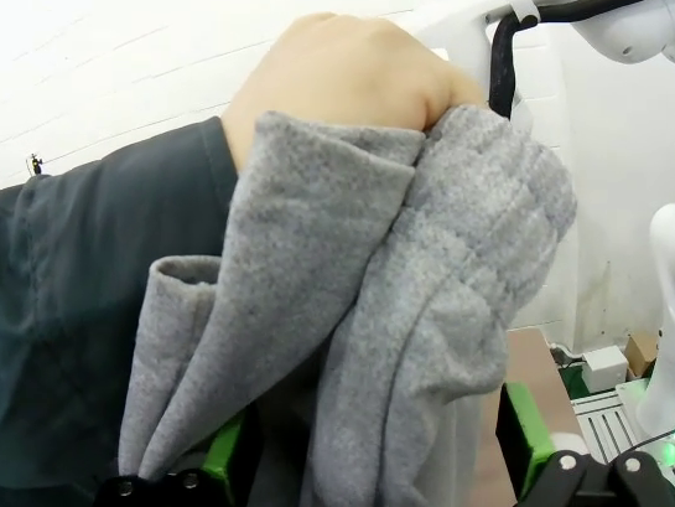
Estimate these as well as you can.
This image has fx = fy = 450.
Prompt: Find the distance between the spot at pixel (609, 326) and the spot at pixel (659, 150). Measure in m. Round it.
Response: approximately 0.8 meters

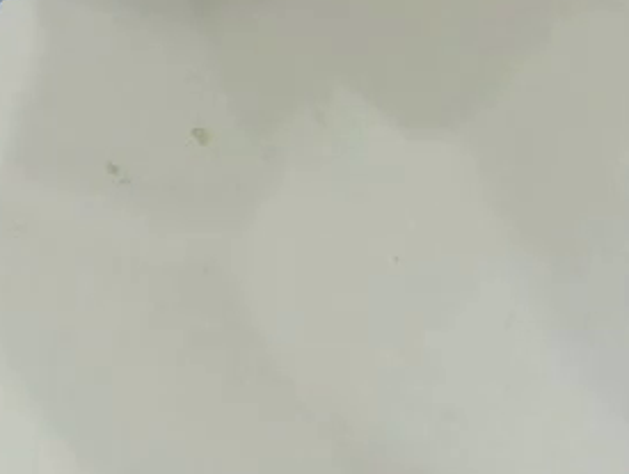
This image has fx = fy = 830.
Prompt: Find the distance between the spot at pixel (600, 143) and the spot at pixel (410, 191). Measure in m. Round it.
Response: approximately 0.1 meters

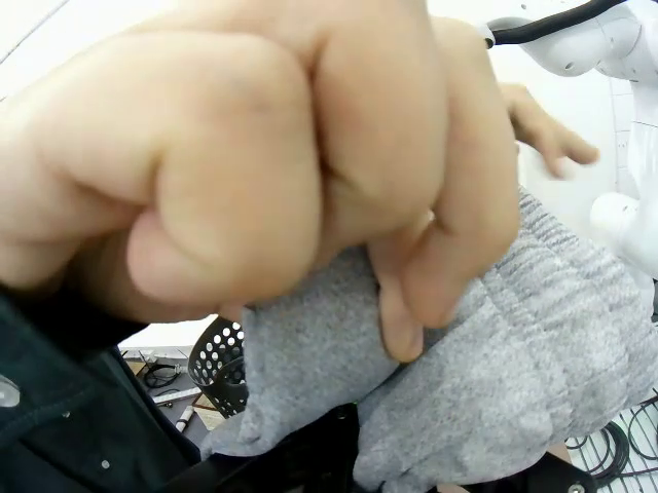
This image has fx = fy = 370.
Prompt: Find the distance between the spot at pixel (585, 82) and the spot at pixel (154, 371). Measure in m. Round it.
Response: approximately 2.9 meters

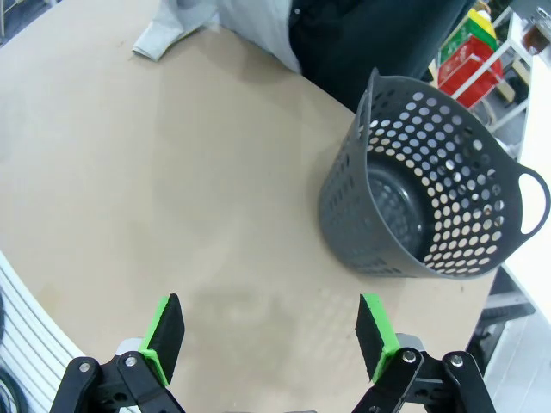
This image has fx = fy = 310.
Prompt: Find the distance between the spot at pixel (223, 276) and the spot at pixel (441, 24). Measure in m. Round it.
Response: approximately 0.5 meters

